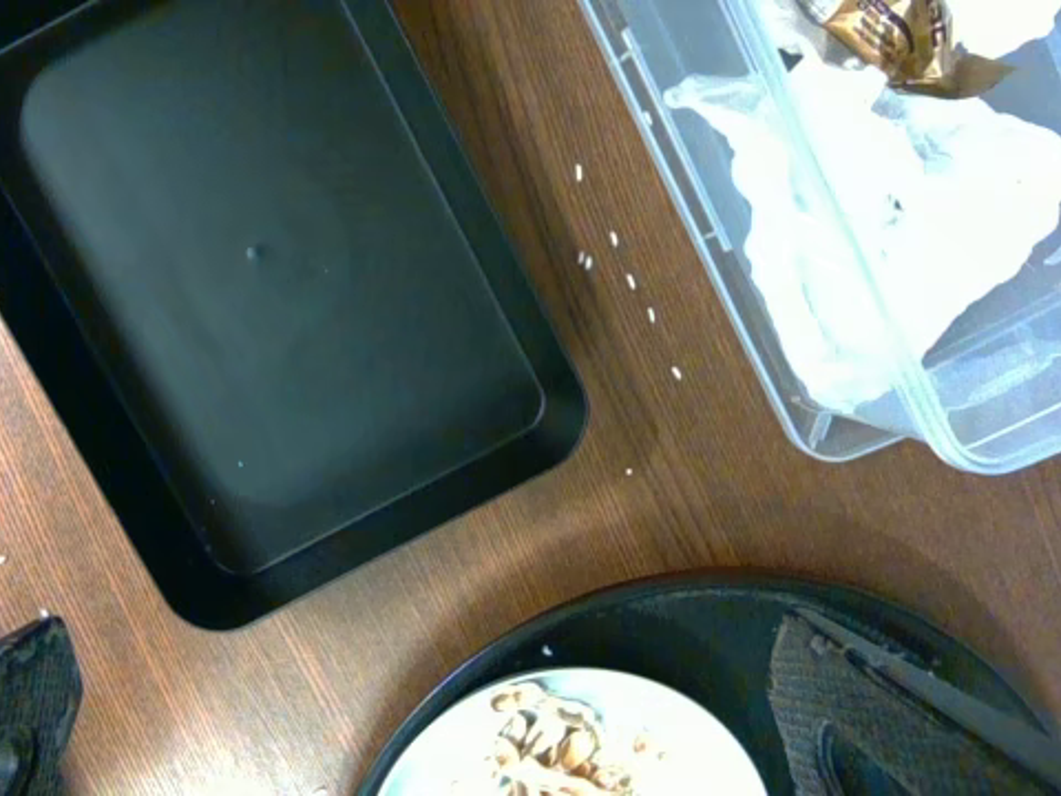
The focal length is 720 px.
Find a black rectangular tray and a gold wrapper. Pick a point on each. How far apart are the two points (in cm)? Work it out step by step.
Black rectangular tray: at (191, 162), depth ≈ 30.8 cm
Gold wrapper: at (922, 54), depth ≈ 29.1 cm
Difference across the image ≈ 30.7 cm
Depth difference = 30.8 - 29.1 = 1.7 cm
Distance = sqrt(difference across the image^2 + depth difference^2) = sqrt(30.7^2 + 1.7^2) = 30.7 cm
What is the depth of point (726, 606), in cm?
33.1
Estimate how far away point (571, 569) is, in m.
0.331
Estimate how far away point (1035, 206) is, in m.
0.303
